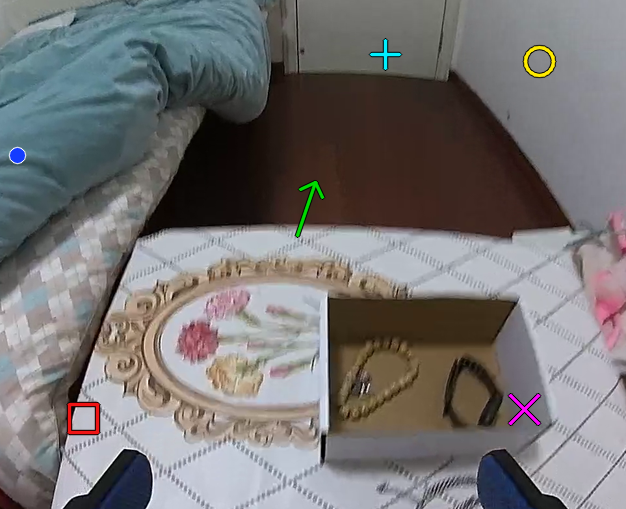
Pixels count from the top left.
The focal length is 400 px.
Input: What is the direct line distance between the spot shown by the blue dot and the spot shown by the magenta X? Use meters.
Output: 0.590m
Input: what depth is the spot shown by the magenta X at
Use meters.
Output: 0.280m
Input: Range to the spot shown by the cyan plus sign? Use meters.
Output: 2.006m
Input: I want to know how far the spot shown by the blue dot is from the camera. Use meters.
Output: 0.372m
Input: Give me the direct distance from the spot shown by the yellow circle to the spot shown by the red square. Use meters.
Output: 1.586m
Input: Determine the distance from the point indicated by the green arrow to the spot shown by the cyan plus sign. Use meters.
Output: 1.193m
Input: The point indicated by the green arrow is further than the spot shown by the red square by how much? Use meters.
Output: 1.004m
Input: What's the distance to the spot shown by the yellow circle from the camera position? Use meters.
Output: 1.157m
